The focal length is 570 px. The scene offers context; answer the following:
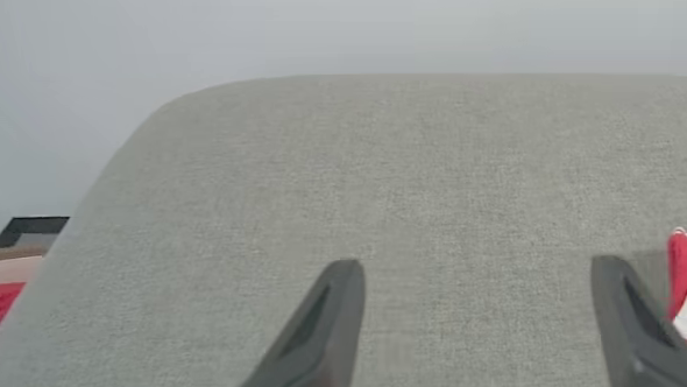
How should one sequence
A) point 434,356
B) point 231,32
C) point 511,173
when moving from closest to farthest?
point 434,356
point 511,173
point 231,32

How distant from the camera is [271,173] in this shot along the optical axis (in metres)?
0.397

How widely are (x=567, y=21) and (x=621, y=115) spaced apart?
0.256 metres

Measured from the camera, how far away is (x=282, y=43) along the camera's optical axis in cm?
64.8

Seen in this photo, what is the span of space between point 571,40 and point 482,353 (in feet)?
1.457

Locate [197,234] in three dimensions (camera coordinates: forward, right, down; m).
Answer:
(0.369, -0.084, 0.024)

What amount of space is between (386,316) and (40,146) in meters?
0.645

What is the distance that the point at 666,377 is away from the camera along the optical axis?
0.066 m

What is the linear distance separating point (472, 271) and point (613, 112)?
16.8cm

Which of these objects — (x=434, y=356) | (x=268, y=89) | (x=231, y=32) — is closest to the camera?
(x=434, y=356)

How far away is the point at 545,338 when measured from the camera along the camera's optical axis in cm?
26.3

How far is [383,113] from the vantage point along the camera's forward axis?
0.418 metres

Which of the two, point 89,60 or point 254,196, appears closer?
point 254,196

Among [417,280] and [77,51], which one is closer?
[417,280]

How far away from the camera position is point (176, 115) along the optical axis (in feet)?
1.588

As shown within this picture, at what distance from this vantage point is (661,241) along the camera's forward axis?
0.281m

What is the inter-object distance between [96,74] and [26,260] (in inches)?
8.70

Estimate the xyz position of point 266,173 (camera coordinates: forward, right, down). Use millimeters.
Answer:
(399, -49, -13)

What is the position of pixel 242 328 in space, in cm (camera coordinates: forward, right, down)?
(31.2, -4.9, 6.8)

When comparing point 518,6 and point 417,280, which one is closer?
point 417,280

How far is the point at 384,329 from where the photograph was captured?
0.290 m

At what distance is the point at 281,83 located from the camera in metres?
0.490

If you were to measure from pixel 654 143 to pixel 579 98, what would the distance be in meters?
0.071
